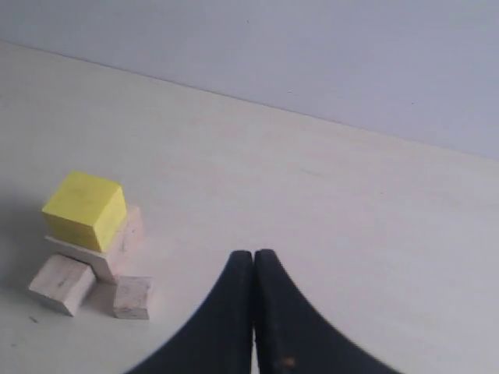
[request] Edge to edge, how wide is the small cube at (132, 299)?
[reply] 0.040 meters
[request] Width of the yellow cube at (86, 212) greater than 0.04 meters? Write 1 for yes and 0 for no.
[reply] 1
[request] How far back from the lens is the small cube at (132, 299)?
[reply] 0.453 meters
